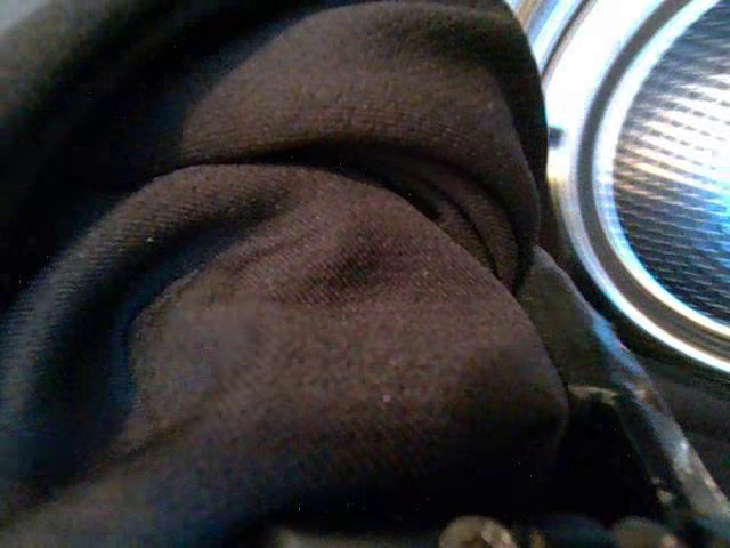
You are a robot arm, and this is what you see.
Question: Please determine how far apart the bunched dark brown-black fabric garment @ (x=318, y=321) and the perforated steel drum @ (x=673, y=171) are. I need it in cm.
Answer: approx 44.6 cm

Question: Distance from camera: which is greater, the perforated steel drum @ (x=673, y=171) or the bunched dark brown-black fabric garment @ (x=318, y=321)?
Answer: The perforated steel drum is the farther one.

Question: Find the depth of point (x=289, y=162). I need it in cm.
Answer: About 5.8 cm from the camera.

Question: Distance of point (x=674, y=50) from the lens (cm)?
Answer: 37.1 cm.

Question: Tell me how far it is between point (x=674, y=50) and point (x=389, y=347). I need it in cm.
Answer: Around 44.3 cm.

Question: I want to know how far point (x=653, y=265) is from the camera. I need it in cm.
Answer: Maybe 42.2 cm.

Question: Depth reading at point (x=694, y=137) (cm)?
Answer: Approximately 38.4 cm.

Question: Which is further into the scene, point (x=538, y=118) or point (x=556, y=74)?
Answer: Point (x=556, y=74).

